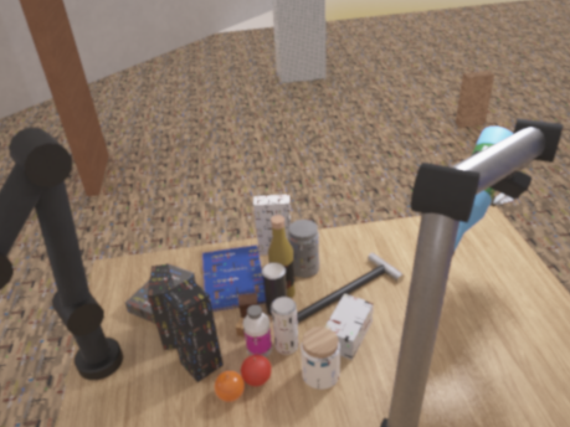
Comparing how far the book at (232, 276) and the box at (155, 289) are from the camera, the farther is the book.
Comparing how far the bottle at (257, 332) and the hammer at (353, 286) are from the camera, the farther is the hammer.
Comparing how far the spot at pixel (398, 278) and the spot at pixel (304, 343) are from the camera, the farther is the spot at pixel (398, 278).
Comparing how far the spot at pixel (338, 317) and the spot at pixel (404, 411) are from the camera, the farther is the spot at pixel (338, 317).
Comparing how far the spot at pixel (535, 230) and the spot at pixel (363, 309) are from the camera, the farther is the spot at pixel (535, 230).
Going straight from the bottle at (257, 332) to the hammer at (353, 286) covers 30.5 centimeters.
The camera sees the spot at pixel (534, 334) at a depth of 116.4 centimeters.
